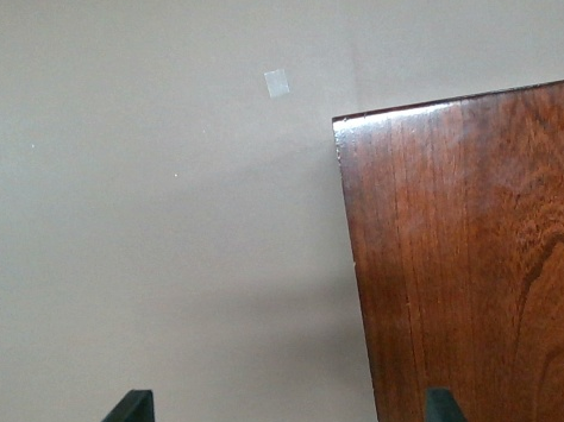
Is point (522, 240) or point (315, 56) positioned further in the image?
point (315, 56)

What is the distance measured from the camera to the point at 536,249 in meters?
0.33

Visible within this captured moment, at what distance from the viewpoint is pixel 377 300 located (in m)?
0.35

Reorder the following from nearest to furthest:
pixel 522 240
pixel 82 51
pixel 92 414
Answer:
pixel 522 240, pixel 82 51, pixel 92 414

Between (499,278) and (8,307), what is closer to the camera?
(499,278)

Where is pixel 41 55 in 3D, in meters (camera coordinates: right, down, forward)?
(-0.290, -0.188, 0.588)

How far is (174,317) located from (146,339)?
4.7 centimetres

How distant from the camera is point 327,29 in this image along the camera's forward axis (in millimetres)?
543

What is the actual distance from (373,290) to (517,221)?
120 mm

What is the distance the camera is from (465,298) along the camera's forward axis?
0.34 meters

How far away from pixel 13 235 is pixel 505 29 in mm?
652

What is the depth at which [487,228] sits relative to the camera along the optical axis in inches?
13.25

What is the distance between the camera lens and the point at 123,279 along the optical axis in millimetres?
599

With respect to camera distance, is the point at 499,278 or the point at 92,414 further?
the point at 92,414

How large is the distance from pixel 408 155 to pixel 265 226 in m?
0.27

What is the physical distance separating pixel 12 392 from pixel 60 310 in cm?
13.7

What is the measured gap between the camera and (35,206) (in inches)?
23.85

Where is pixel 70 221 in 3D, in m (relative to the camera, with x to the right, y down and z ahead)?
(-0.265, 0.014, 0.601)

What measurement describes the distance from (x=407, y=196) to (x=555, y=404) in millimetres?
205

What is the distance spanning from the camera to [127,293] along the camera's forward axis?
1.969ft

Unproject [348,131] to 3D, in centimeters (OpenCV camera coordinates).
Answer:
(5.0, -5.9, 34.4)

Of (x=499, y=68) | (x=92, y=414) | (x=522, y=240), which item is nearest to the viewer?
(x=522, y=240)

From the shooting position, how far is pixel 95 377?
0.61 m
